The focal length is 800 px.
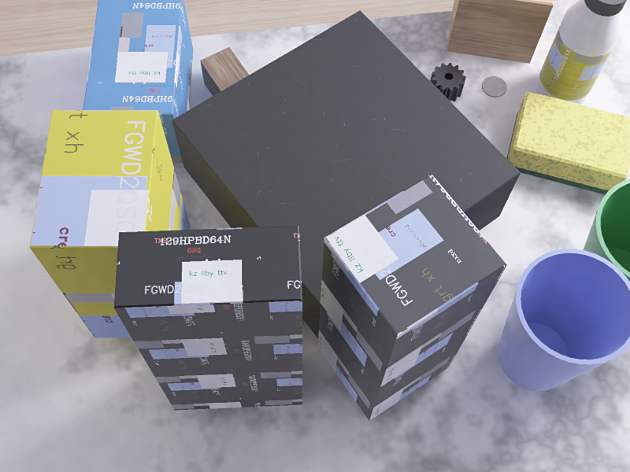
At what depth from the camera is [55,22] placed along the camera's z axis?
1753 millimetres

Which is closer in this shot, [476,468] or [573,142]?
[476,468]

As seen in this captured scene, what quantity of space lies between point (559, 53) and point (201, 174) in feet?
0.994

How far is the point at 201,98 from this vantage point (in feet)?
2.295

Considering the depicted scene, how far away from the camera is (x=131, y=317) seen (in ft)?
1.331

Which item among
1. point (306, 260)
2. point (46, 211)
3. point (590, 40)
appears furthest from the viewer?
point (590, 40)

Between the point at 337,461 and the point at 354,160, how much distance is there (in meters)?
0.217

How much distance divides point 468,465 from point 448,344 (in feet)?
0.354

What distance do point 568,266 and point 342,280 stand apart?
0.591 ft

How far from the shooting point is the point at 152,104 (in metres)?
0.608

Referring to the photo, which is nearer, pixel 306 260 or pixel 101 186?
pixel 101 186

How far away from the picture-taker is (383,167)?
58.9 centimetres

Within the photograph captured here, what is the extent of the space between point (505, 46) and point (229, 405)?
38.9cm

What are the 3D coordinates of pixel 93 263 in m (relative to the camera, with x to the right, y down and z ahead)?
(-0.132, 0.016, 0.479)

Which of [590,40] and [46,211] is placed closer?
[46,211]

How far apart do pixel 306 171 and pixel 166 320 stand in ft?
0.686

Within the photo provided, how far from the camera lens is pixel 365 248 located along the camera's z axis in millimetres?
429

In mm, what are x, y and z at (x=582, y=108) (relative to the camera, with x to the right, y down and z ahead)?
(219, -104, 661)

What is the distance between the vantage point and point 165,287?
0.397 meters

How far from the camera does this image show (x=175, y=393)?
53.9cm

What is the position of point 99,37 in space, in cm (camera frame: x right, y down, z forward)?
(-17.0, -15.7, 63.5)

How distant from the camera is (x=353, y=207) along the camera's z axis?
0.574m

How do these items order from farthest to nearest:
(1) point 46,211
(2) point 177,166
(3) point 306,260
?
(2) point 177,166 → (3) point 306,260 → (1) point 46,211
